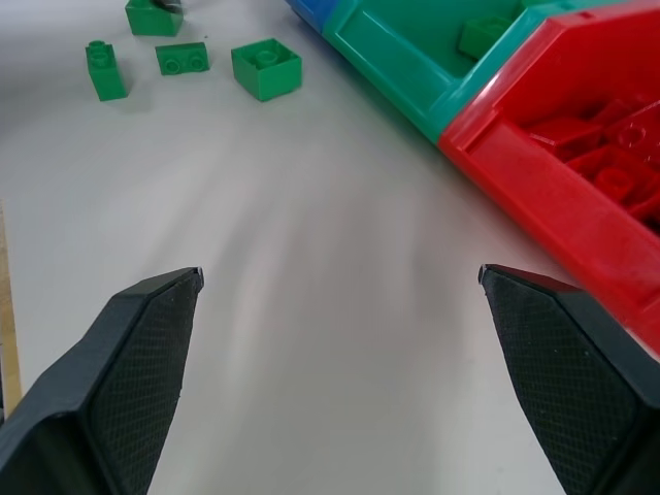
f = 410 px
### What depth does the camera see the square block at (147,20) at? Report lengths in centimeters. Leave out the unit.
28.6

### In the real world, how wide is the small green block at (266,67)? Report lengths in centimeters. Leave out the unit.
4.4

